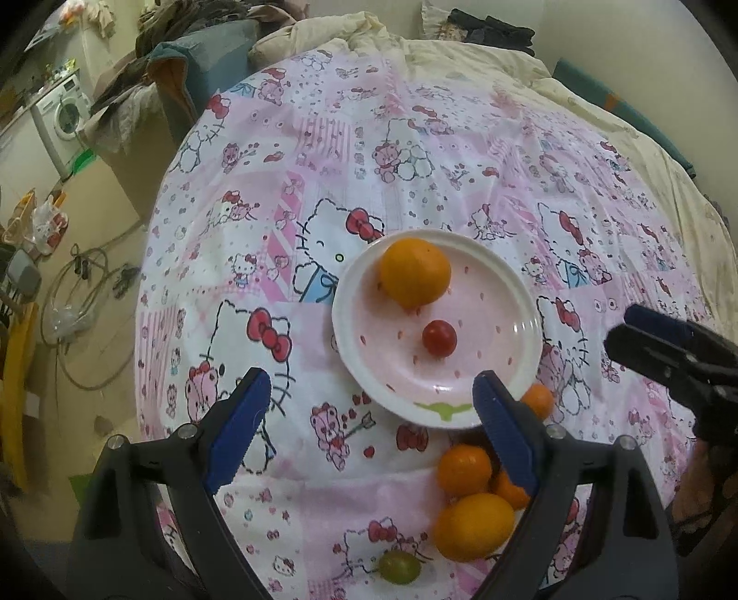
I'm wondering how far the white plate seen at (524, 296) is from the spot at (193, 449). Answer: Somewhere around 29.4 cm.
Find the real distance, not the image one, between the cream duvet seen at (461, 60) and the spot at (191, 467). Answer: Approximately 130.1 cm.
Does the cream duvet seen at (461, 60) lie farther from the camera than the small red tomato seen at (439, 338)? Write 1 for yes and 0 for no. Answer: 1
